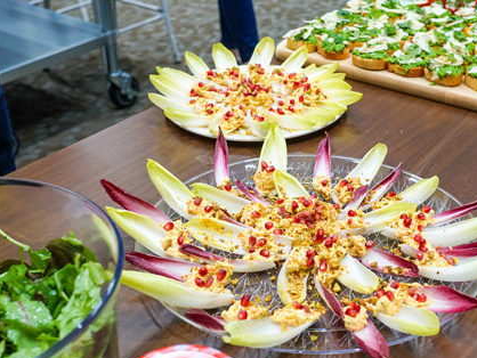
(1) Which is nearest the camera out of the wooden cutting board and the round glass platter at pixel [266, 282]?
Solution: round glass platter
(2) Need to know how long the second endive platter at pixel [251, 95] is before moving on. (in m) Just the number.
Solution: 0.32
